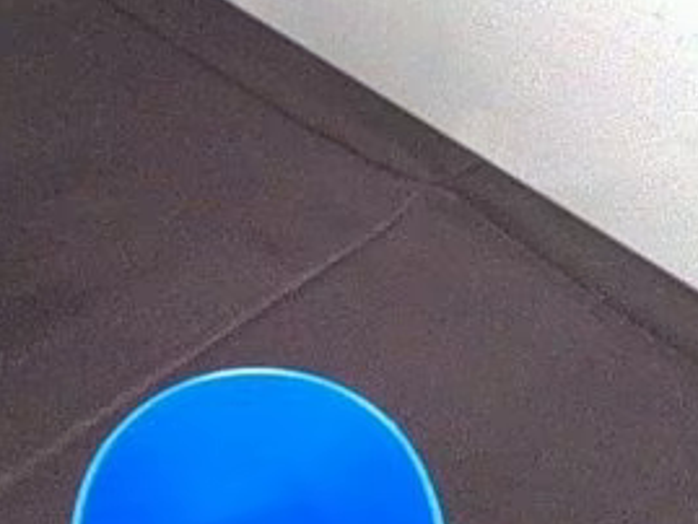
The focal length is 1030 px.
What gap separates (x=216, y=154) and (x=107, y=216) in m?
0.067

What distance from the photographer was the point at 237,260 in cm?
42.9

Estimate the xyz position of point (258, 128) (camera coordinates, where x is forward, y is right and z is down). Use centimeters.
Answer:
(49.4, -4.5, -6.5)

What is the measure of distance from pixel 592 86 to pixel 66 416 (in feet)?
1.710

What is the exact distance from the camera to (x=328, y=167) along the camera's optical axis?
479 mm

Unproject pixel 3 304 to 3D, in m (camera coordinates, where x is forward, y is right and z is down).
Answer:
(0.392, -0.137, 0.017)

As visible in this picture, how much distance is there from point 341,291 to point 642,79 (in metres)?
0.393

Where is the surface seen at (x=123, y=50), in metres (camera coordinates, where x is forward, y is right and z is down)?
(0.528, -0.119, -0.112)

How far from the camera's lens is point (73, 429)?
35.6cm

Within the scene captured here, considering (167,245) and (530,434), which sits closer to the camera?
(530,434)

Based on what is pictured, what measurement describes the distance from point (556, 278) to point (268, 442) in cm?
28.5

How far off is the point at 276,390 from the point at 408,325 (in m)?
0.244

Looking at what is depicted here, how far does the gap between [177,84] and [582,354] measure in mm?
237

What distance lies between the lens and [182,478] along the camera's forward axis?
17.8 cm

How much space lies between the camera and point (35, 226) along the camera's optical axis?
426 millimetres

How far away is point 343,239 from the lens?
1.462 feet

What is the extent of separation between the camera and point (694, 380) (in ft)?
1.364

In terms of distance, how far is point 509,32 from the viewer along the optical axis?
31.19 inches

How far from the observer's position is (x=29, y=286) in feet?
1.315

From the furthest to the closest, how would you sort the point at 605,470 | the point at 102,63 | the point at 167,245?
the point at 102,63, the point at 167,245, the point at 605,470

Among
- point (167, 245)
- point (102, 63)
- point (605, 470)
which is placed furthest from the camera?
point (102, 63)

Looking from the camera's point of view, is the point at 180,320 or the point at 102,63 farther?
the point at 102,63
